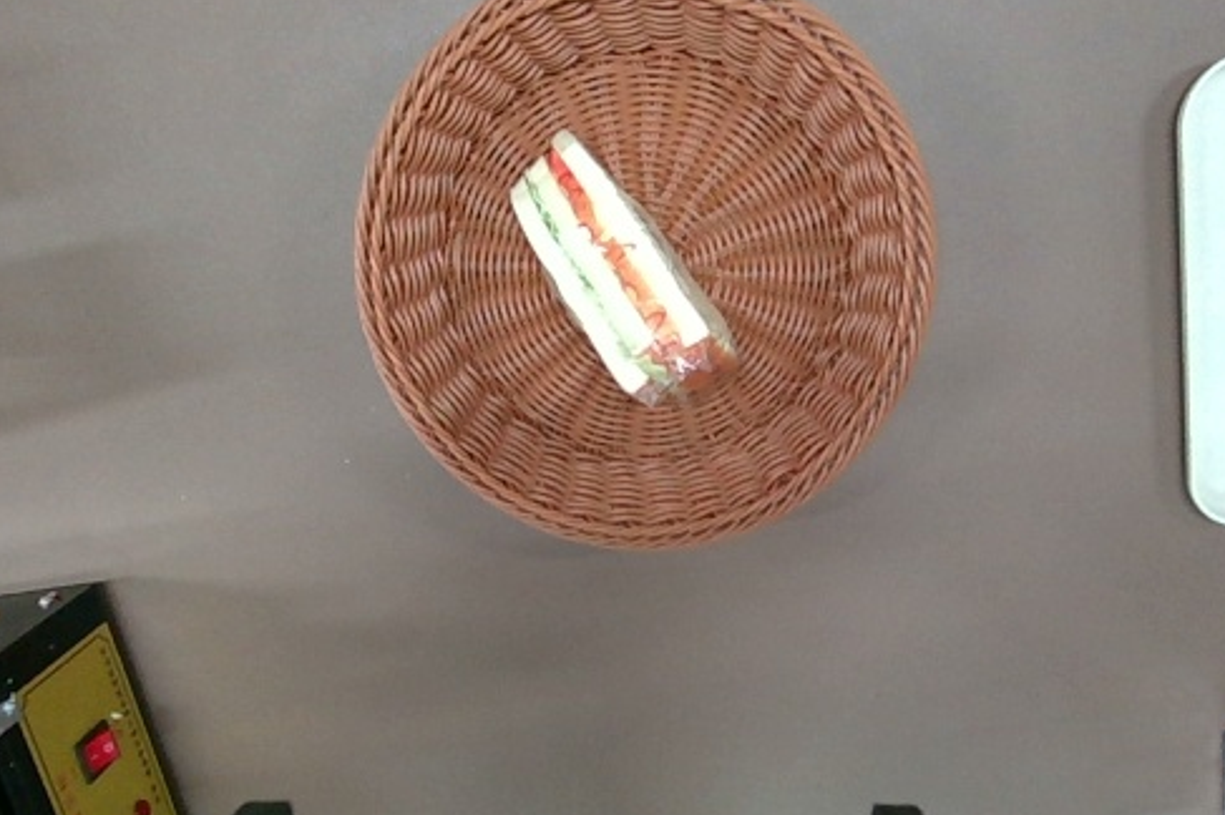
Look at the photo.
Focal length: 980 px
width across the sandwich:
55 millimetres.
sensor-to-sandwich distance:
447 millimetres.
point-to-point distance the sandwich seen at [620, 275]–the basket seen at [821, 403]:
148 millimetres.
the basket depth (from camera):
538 millimetres.
